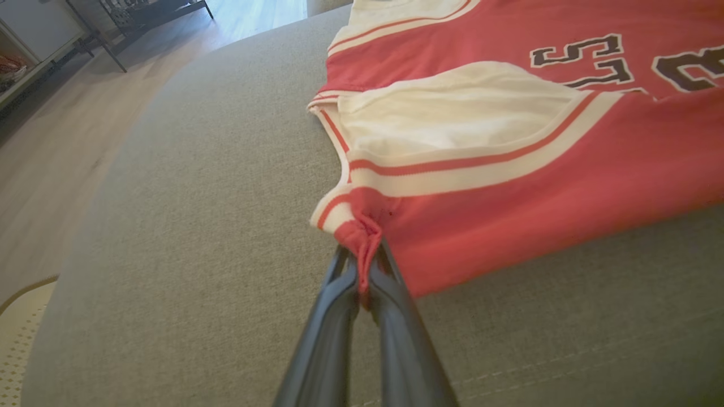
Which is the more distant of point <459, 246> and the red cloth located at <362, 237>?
Farther: point <459, 246>

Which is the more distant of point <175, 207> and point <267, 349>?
Farther: point <175, 207>

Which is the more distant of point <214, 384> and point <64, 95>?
Farther: point <64, 95>

